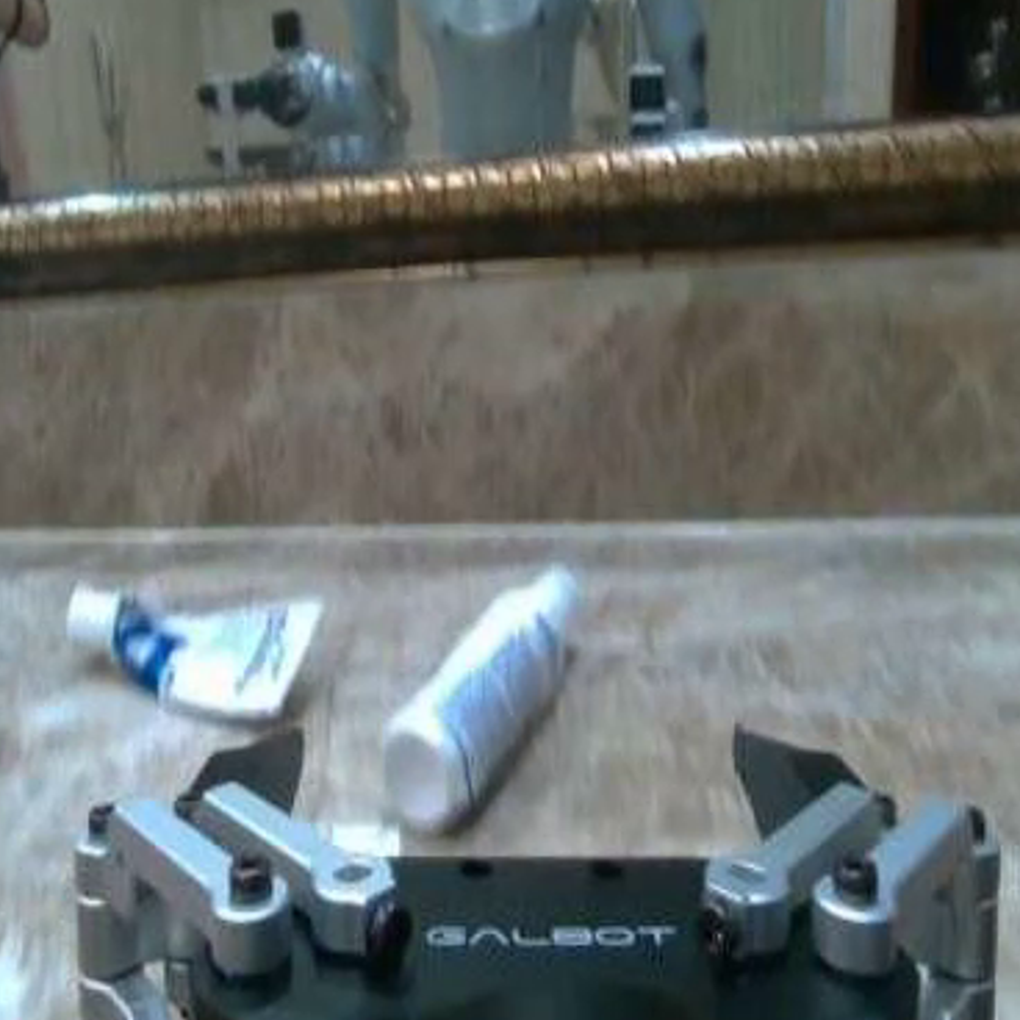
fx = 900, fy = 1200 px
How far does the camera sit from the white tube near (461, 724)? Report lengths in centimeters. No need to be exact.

35 centimeters

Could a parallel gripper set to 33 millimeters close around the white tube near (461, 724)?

No

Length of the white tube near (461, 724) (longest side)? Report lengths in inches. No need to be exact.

5 inches

